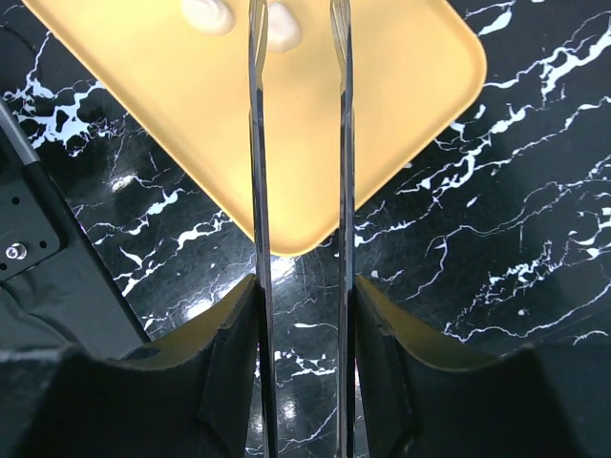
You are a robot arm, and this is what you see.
depth order the surface at [0, 322] vs the surface at [157, 347] - farther: the surface at [0, 322]
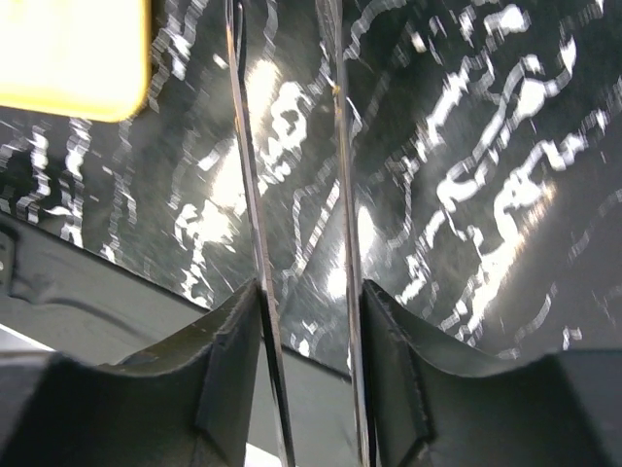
depth order the surface at [260, 32] vs the surface at [332, 256] - farther: the surface at [332, 256]
